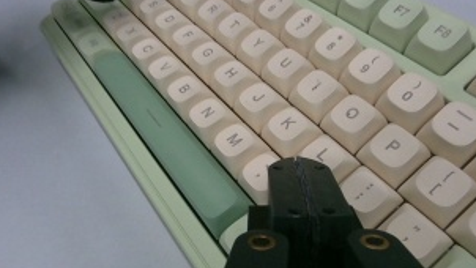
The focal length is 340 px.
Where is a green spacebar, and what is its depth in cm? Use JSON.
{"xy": [213, 194], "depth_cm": 12.3}
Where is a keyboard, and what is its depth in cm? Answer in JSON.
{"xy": [240, 71], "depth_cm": 14.7}
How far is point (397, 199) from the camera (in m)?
0.108
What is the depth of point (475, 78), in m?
0.125
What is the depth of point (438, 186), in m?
0.105
